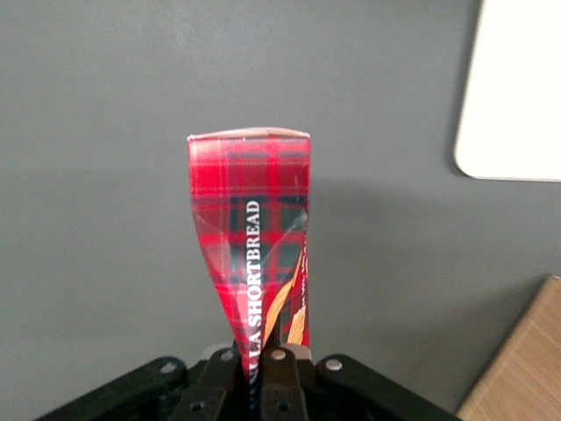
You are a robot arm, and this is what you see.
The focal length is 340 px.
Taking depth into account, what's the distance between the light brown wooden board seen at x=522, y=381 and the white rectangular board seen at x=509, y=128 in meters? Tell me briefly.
approx 0.353 m

